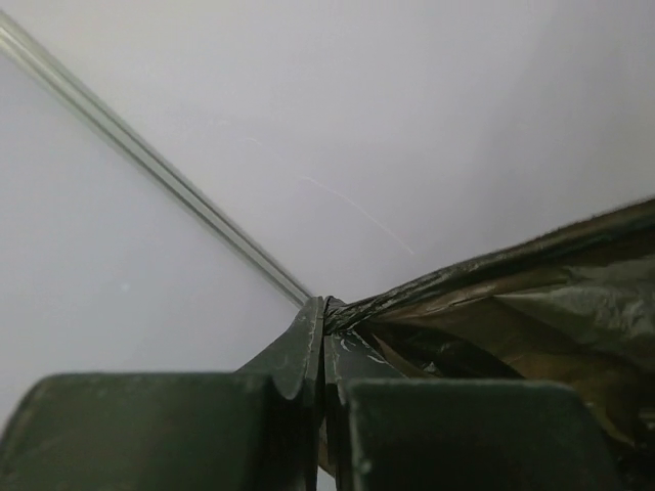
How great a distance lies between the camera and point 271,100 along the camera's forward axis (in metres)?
0.59

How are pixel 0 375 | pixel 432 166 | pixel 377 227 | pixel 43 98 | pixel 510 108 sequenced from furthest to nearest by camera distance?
1. pixel 377 227
2. pixel 432 166
3. pixel 510 108
4. pixel 43 98
5. pixel 0 375

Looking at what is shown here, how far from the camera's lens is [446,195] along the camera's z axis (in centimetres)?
68.5

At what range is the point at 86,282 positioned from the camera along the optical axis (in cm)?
46.6

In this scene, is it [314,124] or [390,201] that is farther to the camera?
[390,201]

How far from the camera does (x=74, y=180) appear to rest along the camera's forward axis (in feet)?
1.67

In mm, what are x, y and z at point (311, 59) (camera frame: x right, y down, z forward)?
(-25, -269, 563)

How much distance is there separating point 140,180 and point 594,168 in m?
0.71

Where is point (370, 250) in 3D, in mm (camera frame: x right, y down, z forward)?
(80, 1, 763)

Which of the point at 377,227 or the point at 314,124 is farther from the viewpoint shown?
the point at 377,227

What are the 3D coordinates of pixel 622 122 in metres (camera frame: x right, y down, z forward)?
(0.443, -0.192, 0.595)

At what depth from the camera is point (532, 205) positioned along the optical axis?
689 millimetres

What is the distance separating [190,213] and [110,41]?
263 millimetres

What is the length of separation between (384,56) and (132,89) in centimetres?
36.9

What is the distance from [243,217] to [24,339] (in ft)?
1.28

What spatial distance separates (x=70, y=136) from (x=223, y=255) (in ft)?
0.91

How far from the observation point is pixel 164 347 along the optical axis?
19.98 inches

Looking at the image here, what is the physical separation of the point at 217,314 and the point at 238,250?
0.14 metres

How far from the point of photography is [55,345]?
41.3cm

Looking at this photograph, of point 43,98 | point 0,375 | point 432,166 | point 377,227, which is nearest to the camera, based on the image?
point 0,375

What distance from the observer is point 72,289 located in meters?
0.45

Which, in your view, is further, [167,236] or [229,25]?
[167,236]

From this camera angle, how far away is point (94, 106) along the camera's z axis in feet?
1.83
